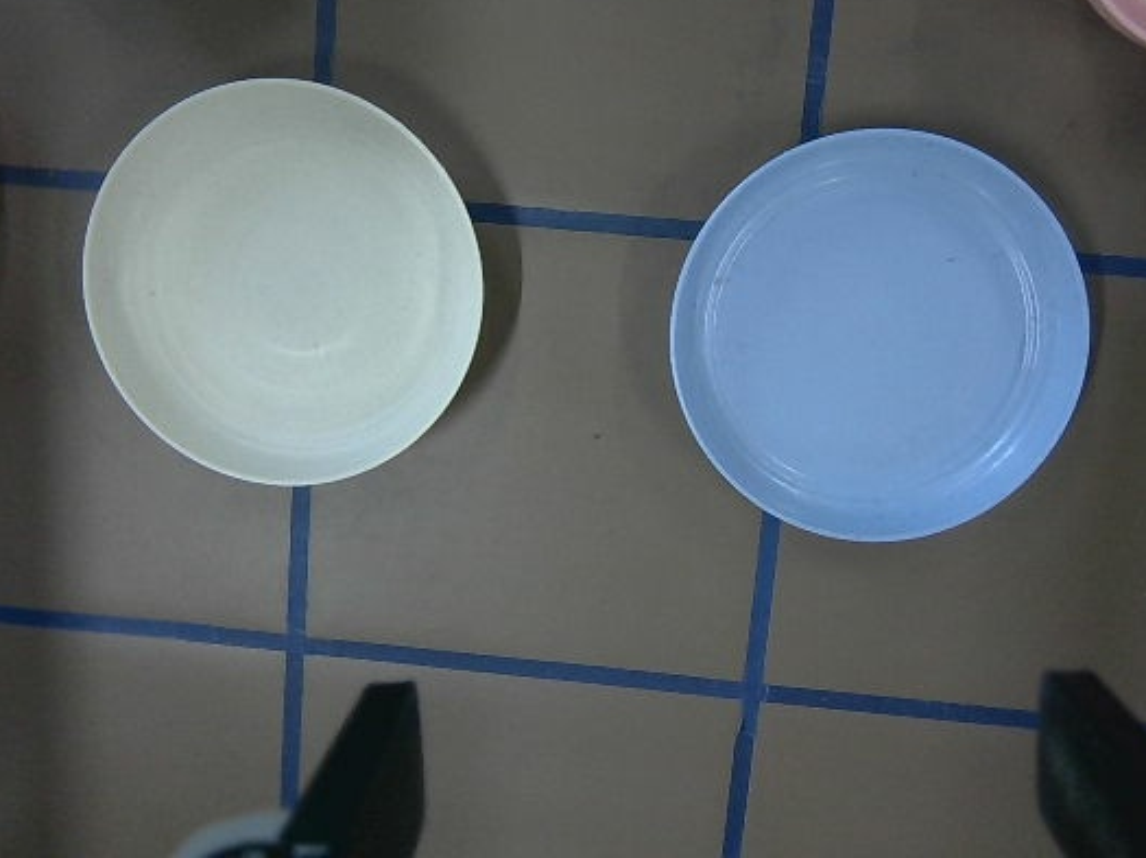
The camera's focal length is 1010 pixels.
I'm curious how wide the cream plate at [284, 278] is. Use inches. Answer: Just about 7.8 inches.
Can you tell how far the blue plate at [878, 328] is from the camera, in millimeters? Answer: 509 millimeters from the camera.
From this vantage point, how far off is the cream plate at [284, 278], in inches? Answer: Close to 20.2 inches.
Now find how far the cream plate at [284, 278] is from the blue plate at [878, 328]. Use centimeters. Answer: ~30.2 centimeters
